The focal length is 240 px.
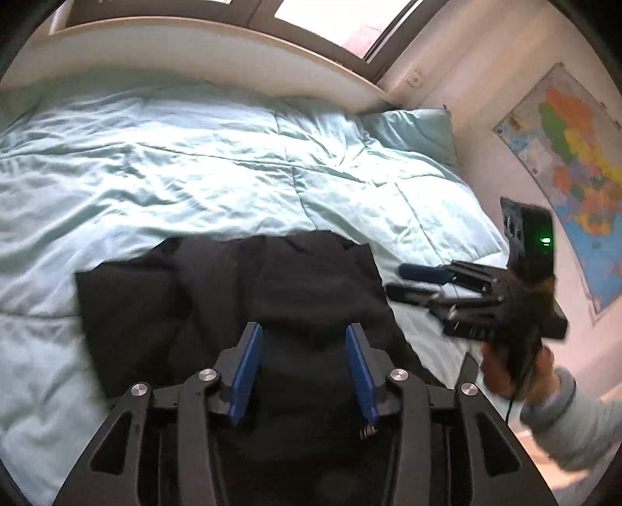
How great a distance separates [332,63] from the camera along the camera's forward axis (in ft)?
1.811

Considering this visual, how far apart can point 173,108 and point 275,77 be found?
0.324 metres

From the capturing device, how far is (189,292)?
0.241m

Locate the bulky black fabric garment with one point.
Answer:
(249, 296)

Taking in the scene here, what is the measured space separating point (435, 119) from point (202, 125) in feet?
2.466

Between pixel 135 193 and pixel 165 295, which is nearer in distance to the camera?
pixel 165 295

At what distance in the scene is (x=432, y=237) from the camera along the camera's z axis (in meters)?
0.591

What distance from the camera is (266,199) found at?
440 mm

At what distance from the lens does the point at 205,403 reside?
64mm

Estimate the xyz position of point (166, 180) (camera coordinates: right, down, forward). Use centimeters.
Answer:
(-23.2, -14.0, 33.8)

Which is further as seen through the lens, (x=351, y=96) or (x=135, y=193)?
(x=351, y=96)

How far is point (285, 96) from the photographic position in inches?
24.72

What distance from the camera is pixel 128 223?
0.268 meters

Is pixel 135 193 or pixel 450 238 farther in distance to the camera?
pixel 450 238

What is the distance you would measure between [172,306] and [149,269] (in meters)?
0.058

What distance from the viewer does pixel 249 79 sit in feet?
1.743

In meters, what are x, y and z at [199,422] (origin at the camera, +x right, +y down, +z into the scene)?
(-0.031, 0.047, 0.055)

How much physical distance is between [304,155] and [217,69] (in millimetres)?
363
